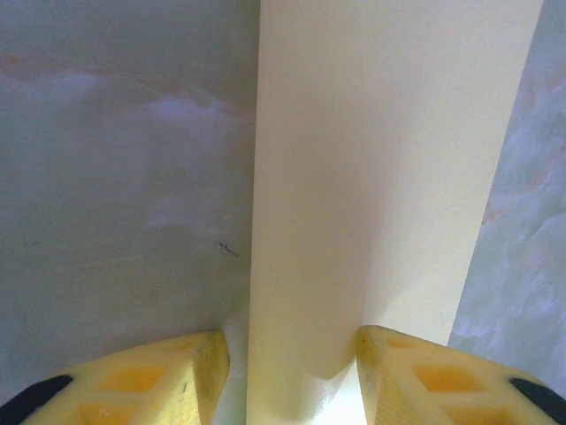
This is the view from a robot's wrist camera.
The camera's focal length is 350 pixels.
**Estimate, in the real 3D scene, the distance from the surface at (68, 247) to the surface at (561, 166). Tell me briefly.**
As the crow flies, the surface at (68, 247) to the surface at (561, 166) is 16.5 centimetres.

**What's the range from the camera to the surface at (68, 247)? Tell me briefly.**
From the lens, the surface at (68, 247) is about 6.7 centimetres away.

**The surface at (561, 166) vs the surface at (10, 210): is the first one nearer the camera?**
No.

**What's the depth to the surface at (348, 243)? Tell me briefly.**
The camera is separated from the surface at (348, 243) by 9.3 centimetres.

